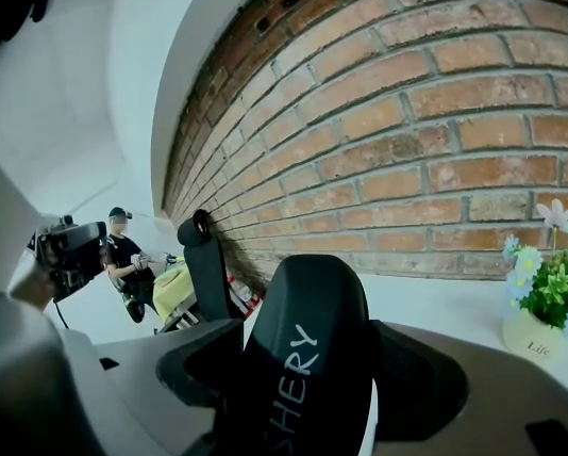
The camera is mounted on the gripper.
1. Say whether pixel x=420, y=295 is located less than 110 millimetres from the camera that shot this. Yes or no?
no
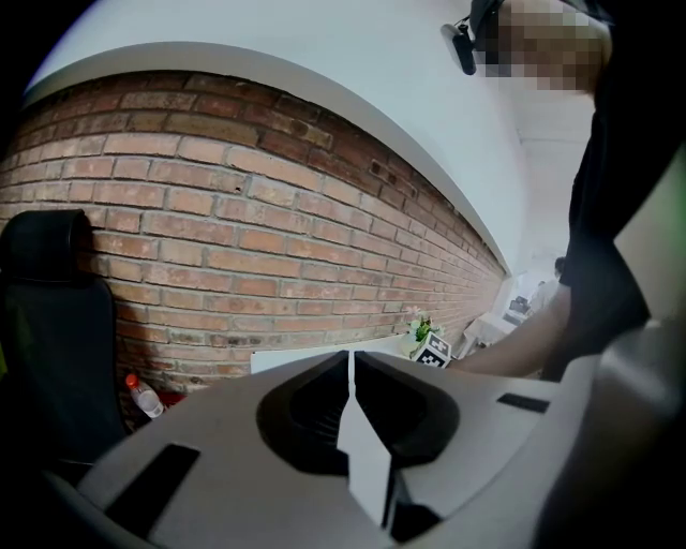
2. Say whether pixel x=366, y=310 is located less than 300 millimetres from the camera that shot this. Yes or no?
no
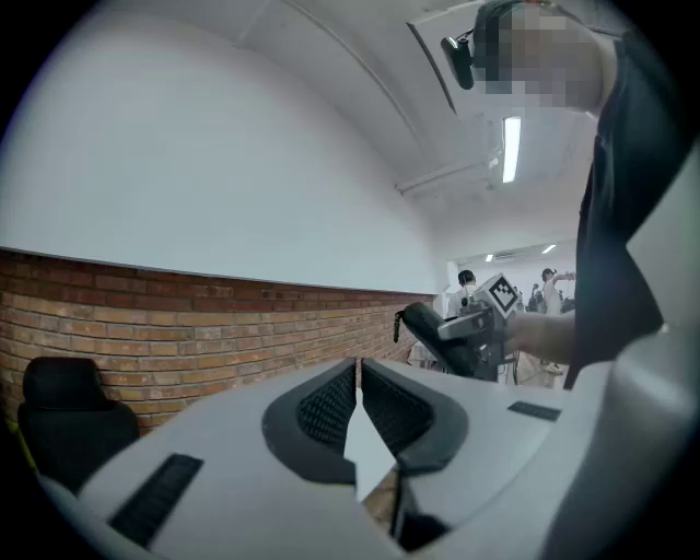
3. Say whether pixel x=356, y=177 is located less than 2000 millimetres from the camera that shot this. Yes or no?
yes
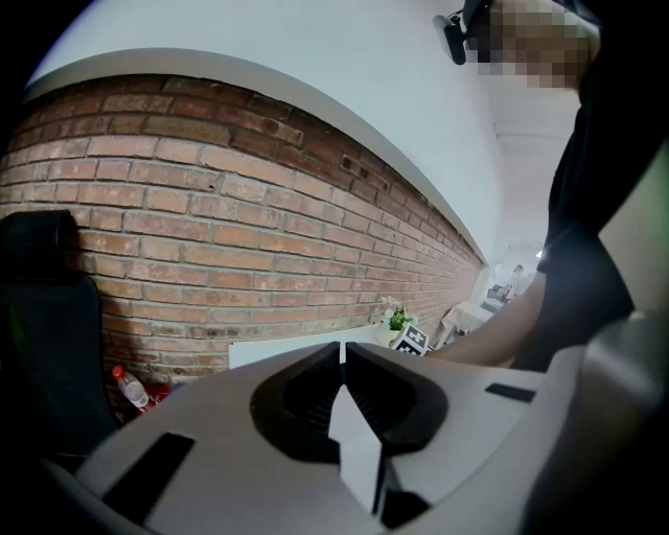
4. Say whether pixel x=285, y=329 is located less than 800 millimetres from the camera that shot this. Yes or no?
yes
